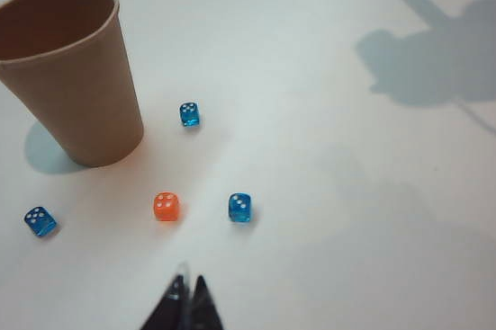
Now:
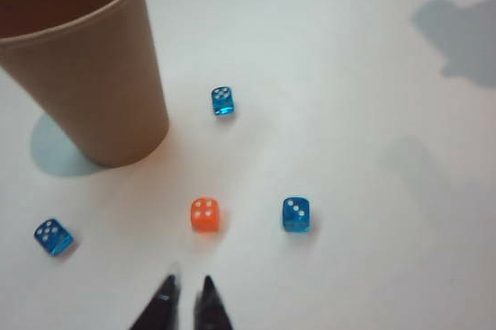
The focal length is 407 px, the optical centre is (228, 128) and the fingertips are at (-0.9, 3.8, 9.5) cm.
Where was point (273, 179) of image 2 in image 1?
[226, 179]
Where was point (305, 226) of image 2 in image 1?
[246, 216]
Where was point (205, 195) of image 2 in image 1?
[167, 190]
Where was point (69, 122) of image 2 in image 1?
[57, 128]
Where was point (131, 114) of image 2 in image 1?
[109, 123]
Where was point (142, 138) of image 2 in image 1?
[119, 143]
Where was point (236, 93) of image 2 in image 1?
[201, 107]
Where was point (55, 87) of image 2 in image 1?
[45, 99]
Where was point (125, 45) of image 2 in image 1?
[103, 67]
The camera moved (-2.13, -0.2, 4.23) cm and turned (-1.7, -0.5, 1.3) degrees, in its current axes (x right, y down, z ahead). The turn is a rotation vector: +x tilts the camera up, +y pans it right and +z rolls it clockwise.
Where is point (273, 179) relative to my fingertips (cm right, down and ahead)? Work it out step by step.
Same point in image 1: (226, 179)
Lens distortion: small
Without the rotation = (226, 179) rotated by (1.7, 0.5, -1.3) degrees = (231, 167)
Parallax in x = 231 - 273 = -42 px
Pixels from centre = 231 - 228 = 3 px
Depth = (focal length · move right - pixels from centre · move ahead) / parallax = (407 · (-2.13) - 3 · 4.23) / (-42) = (-866.91 - 12.69) / (-42) = -879.6 / (-42) = 20.9 cm
Right of the camera = (x - centre x) · depth / focal length = (273 - 228) · 20.9 / 407 = 2.3 cm
Down from the camera = (y - centre y) · depth / focal length = (179 - 128) · 20.9 / 407 = 2.6 cm
Offset = (right, down, depth) - fingertips = (2.3, 2.6, 20.9) - (-0.9, 3.8, 9.5) = (3.2, -1.2, 11.4) cm
Between the fingers? no
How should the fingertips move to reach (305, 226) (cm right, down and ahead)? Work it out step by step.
Same point in image 1: (246, 216)
Lens distortion: small
Without the rotation = (246, 216) rotated by (1.7, 0.5, -1.3) degrees = (251, 203)
Parallax in x = 251 - 305 = -54 px
Pixels from centre = 251 - 228 = 23 px
Depth = (focal length · move right - pixels from centre · move ahead) / parallax = (407 · (-2.13) - 23 · 4.23) / (-54) = (-866.91 - 97.29) / (-54) = -964.2 / (-54) = 17.9 cm
Right of the camera = (x - centre x) · depth / focal length = (305 - 228) · 17.9 / 407 = 3.4 cm
Down from the camera = (y - centre y) · depth / focal length = (226 - 128) · 17.9 / 407 = 4.3 cm
Offset = (right, down, depth) - fingertips = (3.4, 4.3, 17.9) - (-0.9, 3.8, 9.5) = (4.3, 0.5, 8.4) cm
Between the fingers? no
